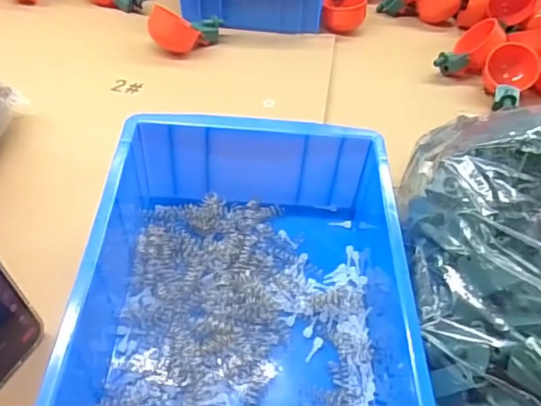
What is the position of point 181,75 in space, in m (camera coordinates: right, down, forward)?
(-0.110, -0.157, 0.655)

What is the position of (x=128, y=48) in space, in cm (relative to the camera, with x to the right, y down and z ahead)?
(-18.4, -19.9, 68.8)

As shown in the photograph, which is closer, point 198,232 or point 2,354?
point 2,354

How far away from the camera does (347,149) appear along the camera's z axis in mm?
430

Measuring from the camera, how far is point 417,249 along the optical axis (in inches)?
14.20

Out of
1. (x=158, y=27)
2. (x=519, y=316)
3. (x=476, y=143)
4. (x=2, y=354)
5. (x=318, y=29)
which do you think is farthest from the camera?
(x=318, y=29)

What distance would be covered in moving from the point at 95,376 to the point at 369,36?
0.594 metres

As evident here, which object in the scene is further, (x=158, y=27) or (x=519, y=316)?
(x=158, y=27)

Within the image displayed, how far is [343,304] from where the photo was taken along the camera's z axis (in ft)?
1.292

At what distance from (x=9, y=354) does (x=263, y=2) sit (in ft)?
1.822

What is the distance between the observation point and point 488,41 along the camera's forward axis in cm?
67.7

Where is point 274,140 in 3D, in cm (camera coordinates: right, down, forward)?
(0.4, -5.1, 42.8)

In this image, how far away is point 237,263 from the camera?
40.3cm

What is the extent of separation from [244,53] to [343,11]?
15.6cm

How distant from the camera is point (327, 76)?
66.5 centimetres

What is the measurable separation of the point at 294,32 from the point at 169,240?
43.7 cm

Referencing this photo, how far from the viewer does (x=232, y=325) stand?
369 millimetres

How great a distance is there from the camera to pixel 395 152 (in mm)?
554

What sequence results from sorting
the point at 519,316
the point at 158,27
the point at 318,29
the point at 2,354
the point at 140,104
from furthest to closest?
the point at 318,29, the point at 158,27, the point at 140,104, the point at 2,354, the point at 519,316

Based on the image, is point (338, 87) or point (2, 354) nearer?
point (2, 354)

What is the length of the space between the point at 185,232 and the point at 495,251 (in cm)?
23.4

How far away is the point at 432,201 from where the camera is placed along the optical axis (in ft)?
1.259

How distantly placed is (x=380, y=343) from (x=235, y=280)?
11.6 cm
